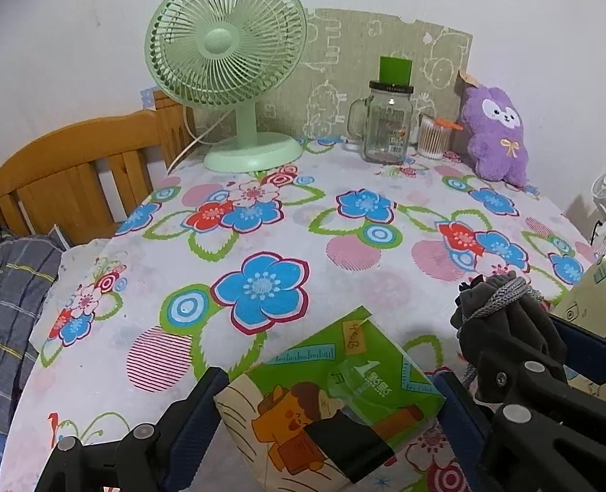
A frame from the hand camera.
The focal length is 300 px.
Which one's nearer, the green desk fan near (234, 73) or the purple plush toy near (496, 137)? The green desk fan.
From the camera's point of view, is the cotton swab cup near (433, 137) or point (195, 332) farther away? The cotton swab cup near (433, 137).
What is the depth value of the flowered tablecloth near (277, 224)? 33.3 centimetres.
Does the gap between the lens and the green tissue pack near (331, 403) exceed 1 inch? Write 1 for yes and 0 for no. 1
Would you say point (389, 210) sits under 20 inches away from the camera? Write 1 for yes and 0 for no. 1
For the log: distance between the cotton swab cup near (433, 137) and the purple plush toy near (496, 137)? 12.3 centimetres.
